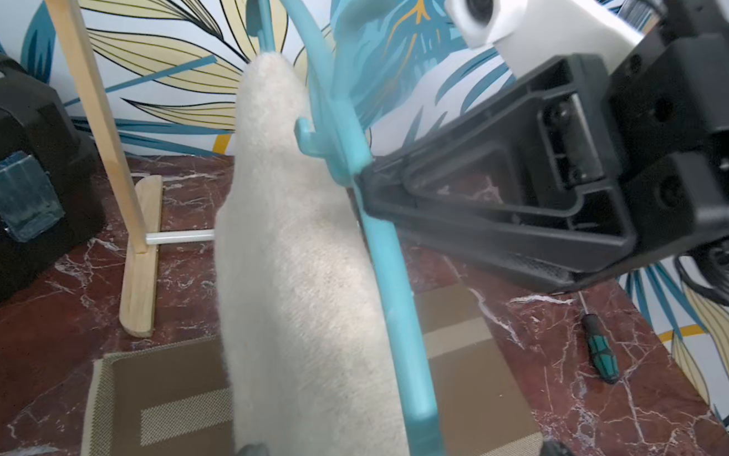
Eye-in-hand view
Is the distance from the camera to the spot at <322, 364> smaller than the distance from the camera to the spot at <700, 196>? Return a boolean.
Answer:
False
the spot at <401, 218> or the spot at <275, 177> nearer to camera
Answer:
The spot at <401, 218>
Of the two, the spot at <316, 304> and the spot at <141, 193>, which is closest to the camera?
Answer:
The spot at <316, 304>
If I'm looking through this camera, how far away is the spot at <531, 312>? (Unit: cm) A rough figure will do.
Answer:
~55 cm
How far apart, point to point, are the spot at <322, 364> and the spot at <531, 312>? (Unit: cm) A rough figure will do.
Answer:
~48 cm
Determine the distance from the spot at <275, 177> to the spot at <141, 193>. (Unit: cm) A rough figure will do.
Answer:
~39 cm
